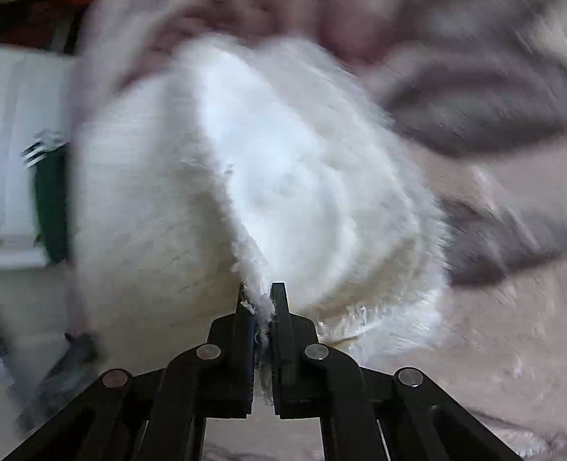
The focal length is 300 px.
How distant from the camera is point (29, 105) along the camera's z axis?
39.14 inches

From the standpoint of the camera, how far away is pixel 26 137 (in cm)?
101.3

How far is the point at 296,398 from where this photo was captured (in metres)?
0.07

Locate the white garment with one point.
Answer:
(264,184)

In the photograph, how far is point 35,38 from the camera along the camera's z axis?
39.82 inches

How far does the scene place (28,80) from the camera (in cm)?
96.1

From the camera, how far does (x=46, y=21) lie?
103.3cm

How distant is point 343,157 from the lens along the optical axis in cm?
17.1
